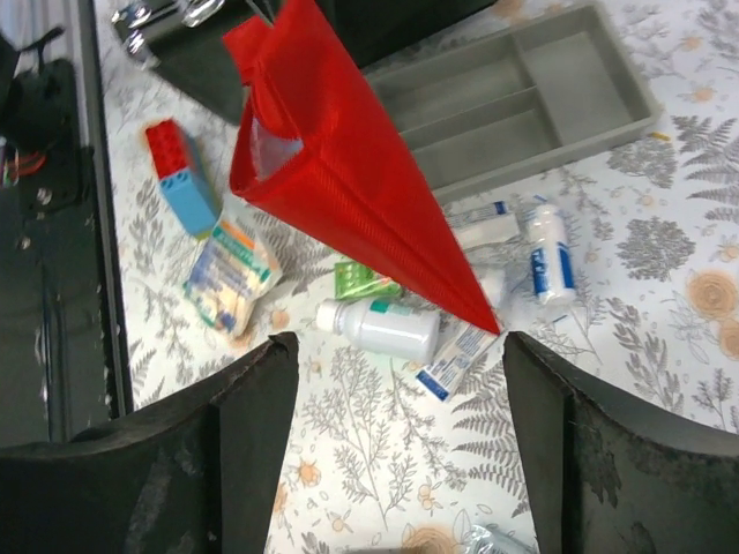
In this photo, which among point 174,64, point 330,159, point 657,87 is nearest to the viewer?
point 330,159

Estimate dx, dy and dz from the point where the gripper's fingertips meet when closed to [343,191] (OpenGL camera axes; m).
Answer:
(-0.018, 0.049, -0.022)

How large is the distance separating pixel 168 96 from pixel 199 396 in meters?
0.56

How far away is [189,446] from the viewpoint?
0.257 ft

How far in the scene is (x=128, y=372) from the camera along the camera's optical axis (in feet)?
1.61

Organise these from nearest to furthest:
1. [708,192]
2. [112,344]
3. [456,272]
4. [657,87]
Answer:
[456,272], [708,192], [657,87], [112,344]

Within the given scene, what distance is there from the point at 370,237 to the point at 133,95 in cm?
52.6

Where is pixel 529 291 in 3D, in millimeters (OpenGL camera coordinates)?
(139, -13, -425)

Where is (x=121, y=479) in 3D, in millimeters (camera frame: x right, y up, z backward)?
(-29, -24, -60)

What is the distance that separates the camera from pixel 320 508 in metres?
0.42

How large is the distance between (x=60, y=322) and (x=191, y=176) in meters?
0.20

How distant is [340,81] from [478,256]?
0.29m

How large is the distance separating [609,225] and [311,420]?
12.37 inches

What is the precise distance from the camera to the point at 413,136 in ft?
1.57

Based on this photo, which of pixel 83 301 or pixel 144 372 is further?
pixel 83 301

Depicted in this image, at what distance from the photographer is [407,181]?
0.18 metres

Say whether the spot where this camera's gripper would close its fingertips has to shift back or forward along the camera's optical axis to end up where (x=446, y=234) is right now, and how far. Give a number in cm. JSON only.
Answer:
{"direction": "forward", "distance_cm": 4.2}

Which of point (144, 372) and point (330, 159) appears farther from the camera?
point (144, 372)

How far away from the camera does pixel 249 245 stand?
470 mm

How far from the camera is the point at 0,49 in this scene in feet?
1.61

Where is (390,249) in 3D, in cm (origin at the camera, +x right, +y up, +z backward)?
(0.8, 1.0, -18.5)

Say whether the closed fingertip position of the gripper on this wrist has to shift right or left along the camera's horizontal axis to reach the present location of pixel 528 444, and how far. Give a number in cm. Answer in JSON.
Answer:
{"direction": "right", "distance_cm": 3.0}

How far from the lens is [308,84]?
0.562ft

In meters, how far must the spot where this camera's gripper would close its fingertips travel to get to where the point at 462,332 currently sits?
0.28

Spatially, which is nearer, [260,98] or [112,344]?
[260,98]

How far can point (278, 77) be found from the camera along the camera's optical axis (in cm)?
16.6
